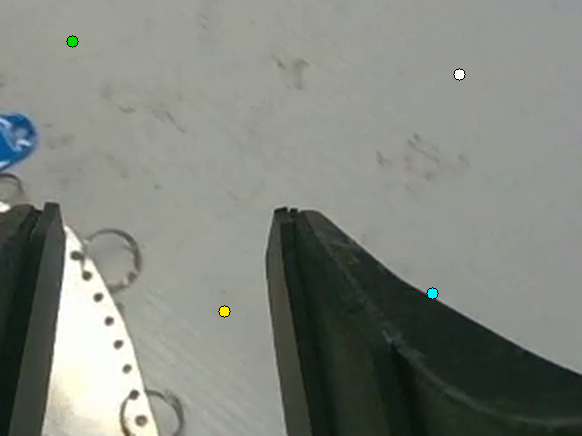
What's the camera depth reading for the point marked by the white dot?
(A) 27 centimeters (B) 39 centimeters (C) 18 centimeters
B

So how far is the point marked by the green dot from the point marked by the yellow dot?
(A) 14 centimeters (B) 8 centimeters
A

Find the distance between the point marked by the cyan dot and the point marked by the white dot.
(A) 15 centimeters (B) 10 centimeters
B

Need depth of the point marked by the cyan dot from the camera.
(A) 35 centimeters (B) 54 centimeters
A

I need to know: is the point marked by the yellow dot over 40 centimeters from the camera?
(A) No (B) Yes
A

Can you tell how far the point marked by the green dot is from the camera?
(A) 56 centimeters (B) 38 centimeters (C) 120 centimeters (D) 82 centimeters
B

